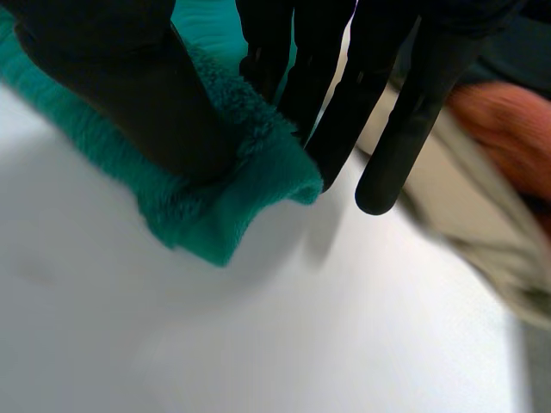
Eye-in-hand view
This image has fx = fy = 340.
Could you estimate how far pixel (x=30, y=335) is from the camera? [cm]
9.2 centimeters.
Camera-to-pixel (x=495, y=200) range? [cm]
19.8 centimeters.
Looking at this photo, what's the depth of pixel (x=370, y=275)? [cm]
16.4 centimeters.
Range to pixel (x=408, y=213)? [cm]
20.5 centimeters.
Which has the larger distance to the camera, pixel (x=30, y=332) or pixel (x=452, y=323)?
Pixel (x=452, y=323).
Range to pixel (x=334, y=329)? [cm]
14.3 centimeters.
